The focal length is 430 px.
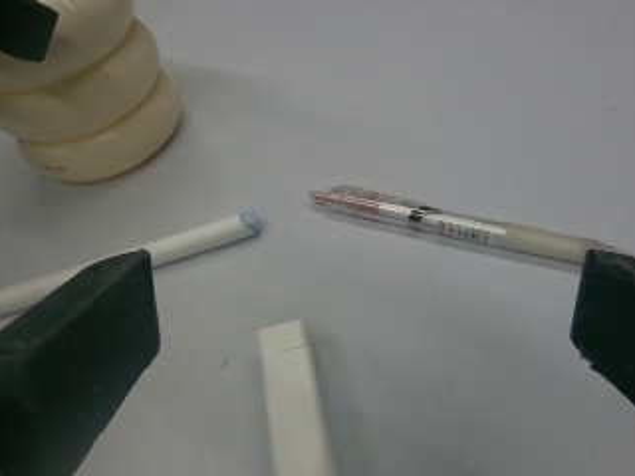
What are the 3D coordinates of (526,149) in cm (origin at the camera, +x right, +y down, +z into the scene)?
(11.0, -4.7, 22.5)

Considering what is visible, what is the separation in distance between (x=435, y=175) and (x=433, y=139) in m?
0.028

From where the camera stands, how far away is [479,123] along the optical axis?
24.2 centimetres

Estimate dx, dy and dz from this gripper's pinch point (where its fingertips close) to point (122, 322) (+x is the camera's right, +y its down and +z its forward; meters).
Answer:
(-0.043, 0.008, -0.039)

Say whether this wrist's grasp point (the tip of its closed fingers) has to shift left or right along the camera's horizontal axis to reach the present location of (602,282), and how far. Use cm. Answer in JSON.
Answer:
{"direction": "right", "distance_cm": 4.1}

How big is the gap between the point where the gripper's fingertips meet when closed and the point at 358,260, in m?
0.089

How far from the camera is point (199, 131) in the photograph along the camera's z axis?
279 millimetres

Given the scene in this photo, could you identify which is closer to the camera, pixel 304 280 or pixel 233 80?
pixel 304 280

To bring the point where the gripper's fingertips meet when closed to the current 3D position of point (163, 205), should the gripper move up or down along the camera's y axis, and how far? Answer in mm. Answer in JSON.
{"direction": "up", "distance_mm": 25}

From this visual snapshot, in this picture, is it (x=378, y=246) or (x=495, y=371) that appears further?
(x=378, y=246)

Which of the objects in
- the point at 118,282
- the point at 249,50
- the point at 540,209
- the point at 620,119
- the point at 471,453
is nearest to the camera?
the point at 118,282

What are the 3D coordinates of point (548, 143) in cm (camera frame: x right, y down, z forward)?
(12.2, -5.0, 22.5)

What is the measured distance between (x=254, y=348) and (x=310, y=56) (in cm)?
22.2

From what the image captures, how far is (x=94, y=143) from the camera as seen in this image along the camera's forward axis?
240 millimetres

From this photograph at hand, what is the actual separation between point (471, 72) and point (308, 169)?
126 mm

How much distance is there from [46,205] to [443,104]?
0.809 feet

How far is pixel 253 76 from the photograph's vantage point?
309mm

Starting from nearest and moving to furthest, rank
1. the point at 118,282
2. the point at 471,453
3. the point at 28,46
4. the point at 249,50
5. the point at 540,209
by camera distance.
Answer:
the point at 118,282
the point at 471,453
the point at 28,46
the point at 540,209
the point at 249,50

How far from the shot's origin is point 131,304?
2.97 inches

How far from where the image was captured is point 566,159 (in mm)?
217

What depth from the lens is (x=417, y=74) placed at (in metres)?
0.279

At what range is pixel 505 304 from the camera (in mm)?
176

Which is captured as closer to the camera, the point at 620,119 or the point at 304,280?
the point at 304,280

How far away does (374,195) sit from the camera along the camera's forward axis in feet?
0.696

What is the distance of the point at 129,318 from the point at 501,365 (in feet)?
0.453

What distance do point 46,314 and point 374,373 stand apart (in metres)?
0.128

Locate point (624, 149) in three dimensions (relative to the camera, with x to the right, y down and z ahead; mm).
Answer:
(155, -45, 215)
